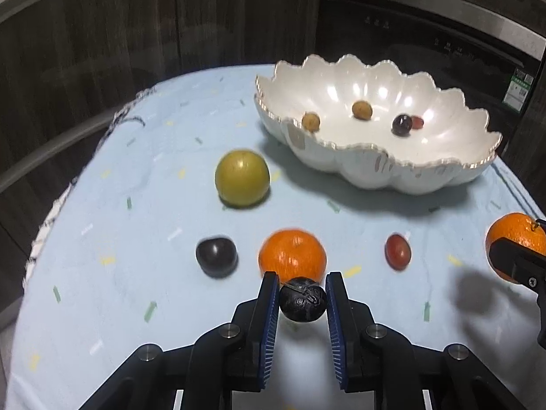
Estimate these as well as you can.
Of the green round fruit seen at column 241, row 177 and the red grape tomato seen at column 398, row 251, the narrower object in reality is the red grape tomato.
The way the green round fruit seen at column 241, row 177 must go, vertically in the frame, to land at the small dark wrinkled fruit seen at column 303, row 300 is down.
Distance to the camera of the dark plum seen at column 216, row 256, compared with the small dark wrinkled fruit seen at column 303, row 300: farther.
For the small dark wrinkled fruit seen at column 303, row 300 to get to the red grape tomato seen at column 398, row 251, it must be dragged across the image to the right.
As the camera sees it, getting the red grape tomato seen at column 398, row 251 to the dark plum seen at column 216, row 256 takes a move of 13.0 cm left, 0.0 cm down and 1.9 cm back.
The green round fruit seen at column 241, row 177 sits, compared with the red grape tomato seen at column 398, row 251, to the left in the photo.
the small dark wrinkled fruit seen at column 303, row 300 is the destination; in depth from the camera, the green round fruit seen at column 241, row 177 goes closer
